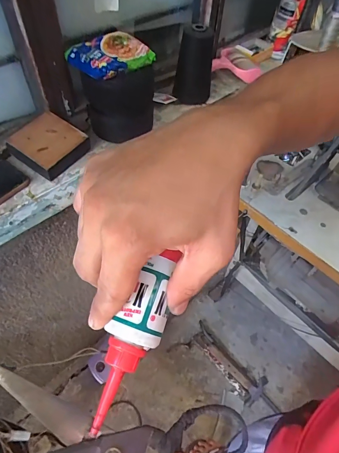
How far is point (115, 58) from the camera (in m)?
0.51
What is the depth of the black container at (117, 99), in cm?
57.3
